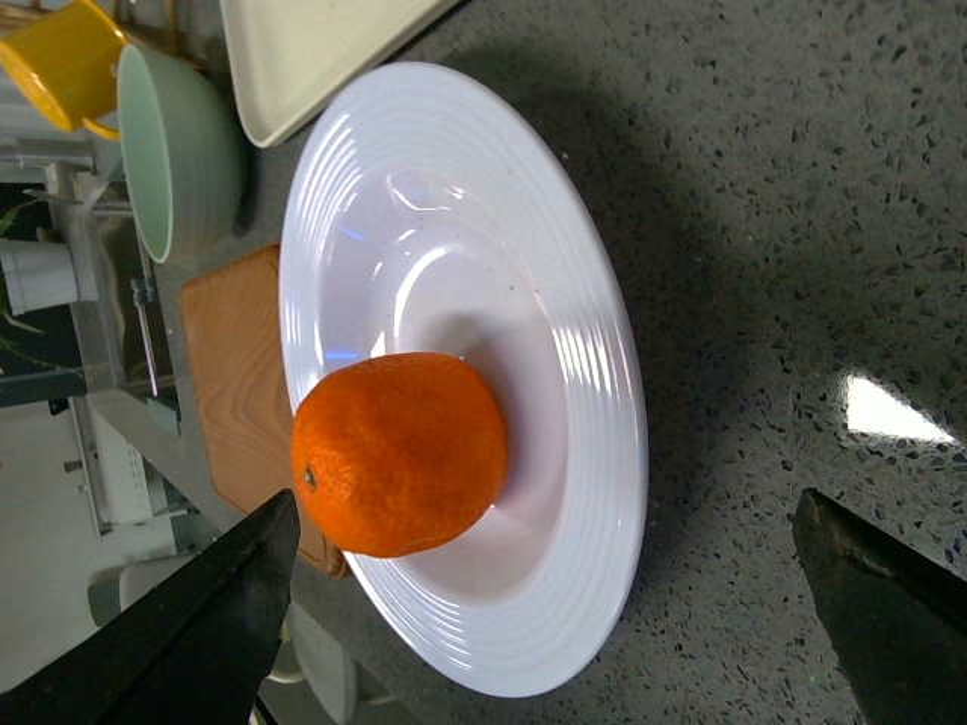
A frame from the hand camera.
Q: How wide should I open the fingers to get around the orange at <398, 434>?
A: Something like 7.5 cm.
